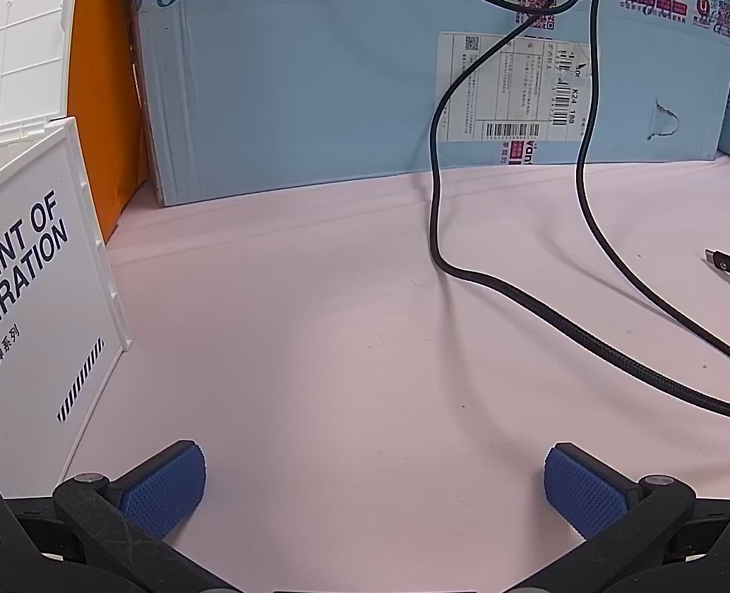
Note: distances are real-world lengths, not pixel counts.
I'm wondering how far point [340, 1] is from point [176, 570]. 11.4 inches
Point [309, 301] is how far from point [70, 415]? 4.3 inches
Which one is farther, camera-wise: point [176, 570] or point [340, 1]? point [340, 1]
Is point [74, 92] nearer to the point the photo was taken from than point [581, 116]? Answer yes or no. yes
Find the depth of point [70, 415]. 6.0 inches
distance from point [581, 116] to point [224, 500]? 13.6 inches
